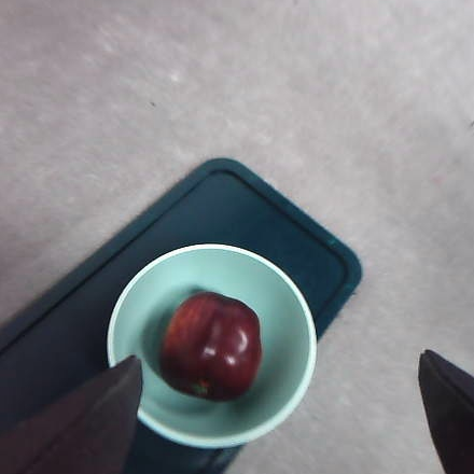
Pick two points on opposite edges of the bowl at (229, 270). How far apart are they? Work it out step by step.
True size ≈ 12.2 cm
Edges: (165, 254), (263, 435)
Size in pixels = sqrt((263 - 165)^2 + (435 - 254)^2) = 206 px
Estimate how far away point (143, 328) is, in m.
0.322
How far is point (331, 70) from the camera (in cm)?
50.9
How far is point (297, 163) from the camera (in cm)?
44.2
